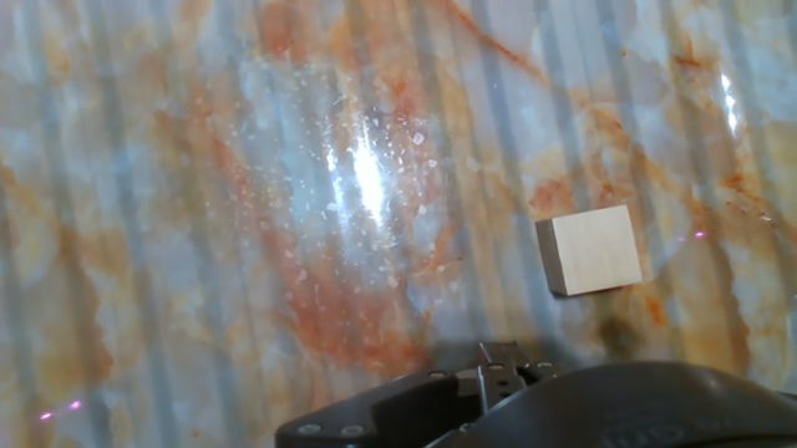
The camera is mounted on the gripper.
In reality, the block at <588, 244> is 59 mm wide.
